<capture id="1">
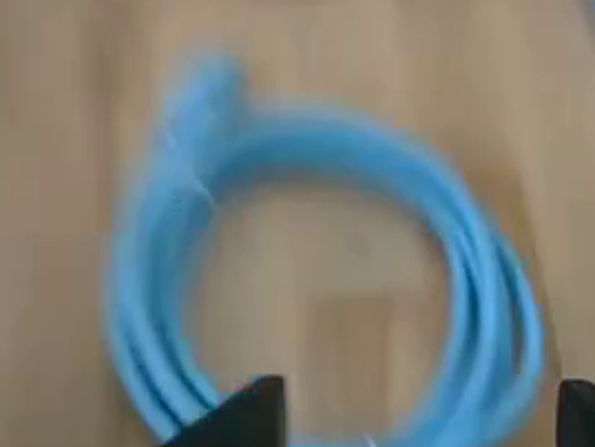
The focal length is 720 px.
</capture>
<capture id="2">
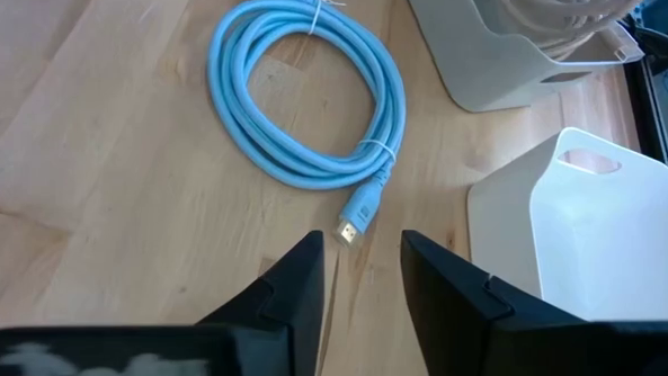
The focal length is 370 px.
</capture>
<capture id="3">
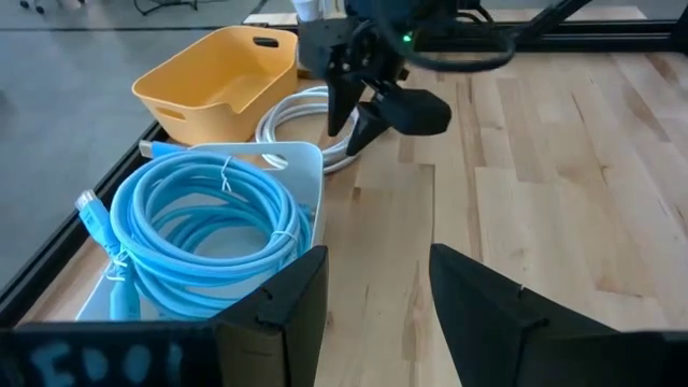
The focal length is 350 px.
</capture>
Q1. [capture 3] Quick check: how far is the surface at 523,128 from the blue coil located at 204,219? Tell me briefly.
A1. Looks like 398 millimetres.

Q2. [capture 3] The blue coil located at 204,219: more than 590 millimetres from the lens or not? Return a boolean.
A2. false

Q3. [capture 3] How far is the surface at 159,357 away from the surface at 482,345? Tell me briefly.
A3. I'd say 62 millimetres.

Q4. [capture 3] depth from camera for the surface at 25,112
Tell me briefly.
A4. Its depth is about 2299 millimetres.

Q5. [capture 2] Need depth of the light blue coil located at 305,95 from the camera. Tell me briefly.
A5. Somewhere near 247 millimetres.

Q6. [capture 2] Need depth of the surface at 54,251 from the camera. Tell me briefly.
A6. Somewhere near 163 millimetres.

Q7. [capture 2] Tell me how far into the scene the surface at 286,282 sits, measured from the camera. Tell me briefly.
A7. 74 millimetres, roughly.

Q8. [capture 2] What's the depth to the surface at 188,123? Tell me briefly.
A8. Depth: 205 millimetres.

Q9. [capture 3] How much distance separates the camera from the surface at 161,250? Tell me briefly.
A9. About 218 millimetres from the camera.

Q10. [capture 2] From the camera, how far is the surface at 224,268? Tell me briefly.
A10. Looks like 192 millimetres.

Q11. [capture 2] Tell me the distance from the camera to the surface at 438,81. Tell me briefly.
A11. The depth is 309 millimetres.

